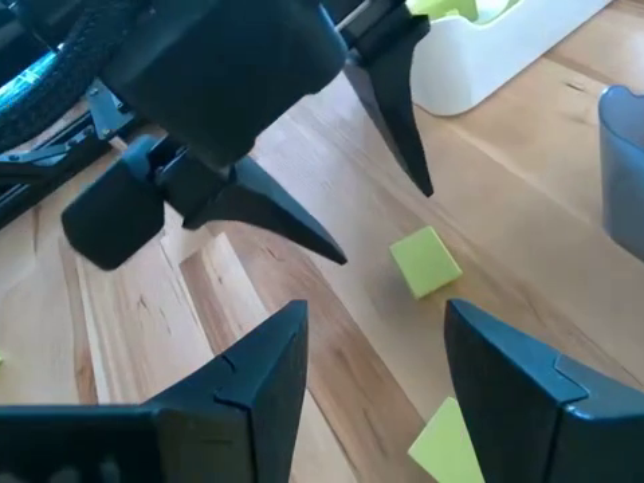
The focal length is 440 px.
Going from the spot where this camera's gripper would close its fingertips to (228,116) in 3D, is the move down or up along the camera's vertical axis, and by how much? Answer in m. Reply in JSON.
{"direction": "up", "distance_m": 0.050}

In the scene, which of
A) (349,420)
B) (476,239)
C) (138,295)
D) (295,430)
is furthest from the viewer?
(138,295)

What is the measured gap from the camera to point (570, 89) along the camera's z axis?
28.8cm

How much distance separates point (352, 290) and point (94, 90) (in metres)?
0.43

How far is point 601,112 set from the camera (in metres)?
0.18

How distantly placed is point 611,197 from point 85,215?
0.756 ft

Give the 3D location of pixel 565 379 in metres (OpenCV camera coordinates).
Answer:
(0.037, 0.021, 0.065)

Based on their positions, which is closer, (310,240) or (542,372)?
(542,372)

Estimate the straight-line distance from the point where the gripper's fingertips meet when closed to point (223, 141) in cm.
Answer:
5.9

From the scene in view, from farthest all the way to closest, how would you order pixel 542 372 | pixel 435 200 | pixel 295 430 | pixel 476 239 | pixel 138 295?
pixel 138 295 > pixel 435 200 > pixel 476 239 > pixel 295 430 > pixel 542 372

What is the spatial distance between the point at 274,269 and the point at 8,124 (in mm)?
216

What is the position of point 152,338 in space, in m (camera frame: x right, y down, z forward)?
(-0.122, 0.070, 0.317)

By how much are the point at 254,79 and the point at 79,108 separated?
579 millimetres

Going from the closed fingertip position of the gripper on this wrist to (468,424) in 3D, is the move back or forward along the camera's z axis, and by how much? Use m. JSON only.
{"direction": "back", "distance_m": 0.019}

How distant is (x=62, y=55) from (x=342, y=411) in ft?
0.67

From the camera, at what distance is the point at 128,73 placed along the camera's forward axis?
0.321 feet

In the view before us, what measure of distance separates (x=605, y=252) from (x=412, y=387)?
12.4 cm

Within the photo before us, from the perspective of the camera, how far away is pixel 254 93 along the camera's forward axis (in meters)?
0.11

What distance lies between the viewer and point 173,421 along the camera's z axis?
3.8cm

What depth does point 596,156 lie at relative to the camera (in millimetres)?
254

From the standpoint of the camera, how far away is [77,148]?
1.571 ft

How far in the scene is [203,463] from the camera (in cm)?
4.4

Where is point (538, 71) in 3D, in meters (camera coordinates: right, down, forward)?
(0.157, -0.123, 0.307)

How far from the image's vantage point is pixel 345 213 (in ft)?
1.01

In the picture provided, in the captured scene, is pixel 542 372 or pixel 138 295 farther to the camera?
pixel 138 295

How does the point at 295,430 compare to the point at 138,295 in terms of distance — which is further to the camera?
the point at 138,295

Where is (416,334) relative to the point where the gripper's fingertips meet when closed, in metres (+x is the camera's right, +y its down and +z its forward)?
(0.038, 0.033, 0.132)
